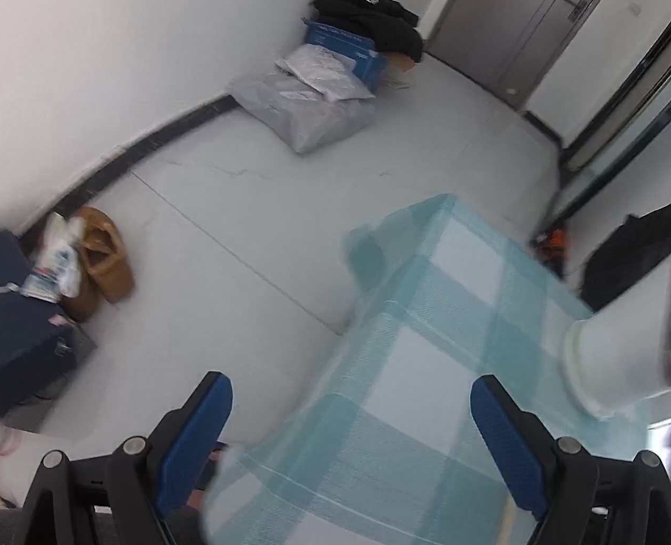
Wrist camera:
Please report the distance between the lens and the holder located at (x=625, y=334). Tell me briefly.
Approximately 0.193 meters.
What distance is the chopstick located at (x=500, y=541) from the camera at? Answer in a sentence.
I'd say 0.155 meters.
How much depth separates the surface at (x=194, y=455) from the table located at (x=429, y=356)? Answer in a sentence.
I'd say 0.149 meters.
Calculate the distance from the holder located at (x=625, y=334) to the chopstick located at (x=500, y=541). Tell me briefly.
Approximately 0.199 meters.
I want to know how far the surface at (x=614, y=183) is from the camera. Tell me briefly.
About 0.831 meters.
